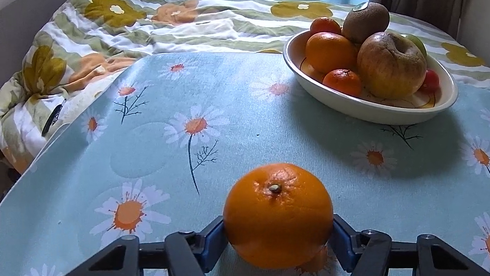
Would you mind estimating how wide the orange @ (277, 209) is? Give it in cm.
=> Around 5.3 centimetres, I'd say.
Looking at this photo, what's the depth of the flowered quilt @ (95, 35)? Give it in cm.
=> 78.1 centimetres from the camera.
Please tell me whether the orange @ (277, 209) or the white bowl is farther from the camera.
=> The white bowl is more distant.
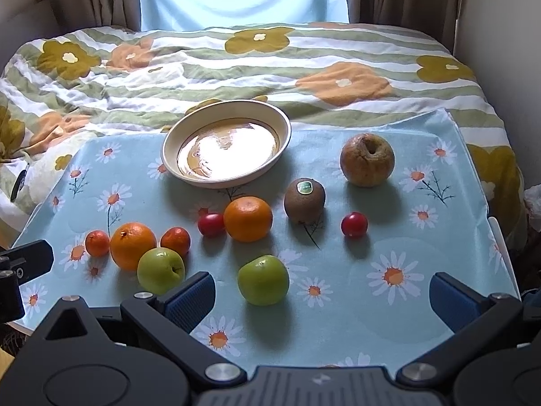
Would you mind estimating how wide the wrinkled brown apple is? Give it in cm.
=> Around 7.0 centimetres, I'd say.
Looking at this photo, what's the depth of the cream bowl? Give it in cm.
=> 50.9 centimetres from the camera.
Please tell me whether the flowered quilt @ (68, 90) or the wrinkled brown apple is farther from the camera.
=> The flowered quilt is more distant.
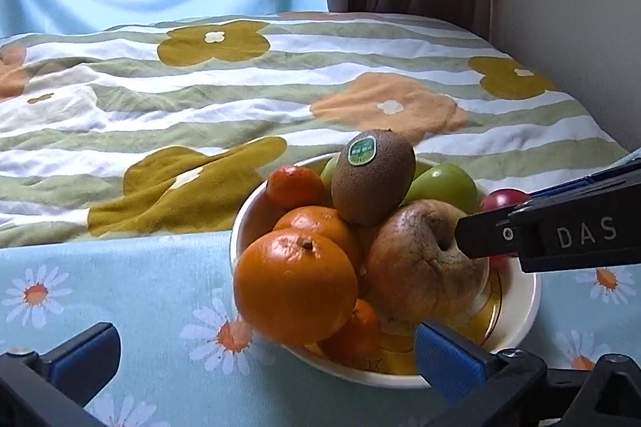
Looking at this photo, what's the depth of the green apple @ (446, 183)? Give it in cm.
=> 29.8 centimetres from the camera.
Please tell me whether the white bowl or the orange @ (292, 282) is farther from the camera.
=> The white bowl is more distant.
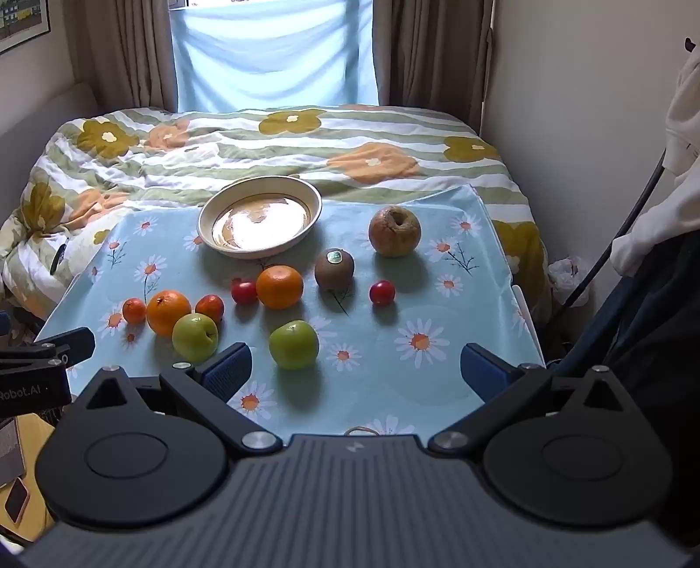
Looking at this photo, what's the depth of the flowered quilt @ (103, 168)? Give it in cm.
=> 98.0 centimetres from the camera.
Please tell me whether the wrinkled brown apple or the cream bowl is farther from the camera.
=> The cream bowl is more distant.
